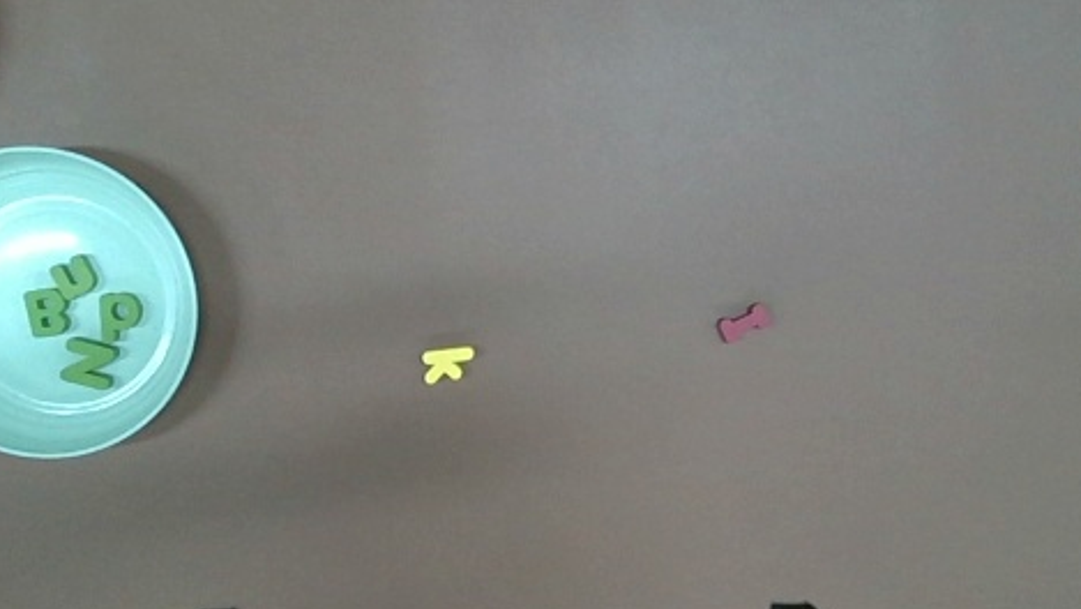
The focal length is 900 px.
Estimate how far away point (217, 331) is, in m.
0.590
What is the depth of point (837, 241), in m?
0.594
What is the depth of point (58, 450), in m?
0.574
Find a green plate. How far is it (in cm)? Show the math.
Position in the image: (38, 291)
Edges: (38, 148), (38, 457)
Span in pixels = 457 − 148 = 309 px
True span ≈ 19.8 cm
Distance = focal length × true span / span in pixels = 900 × 19.8 / 309 = 57.7 cm
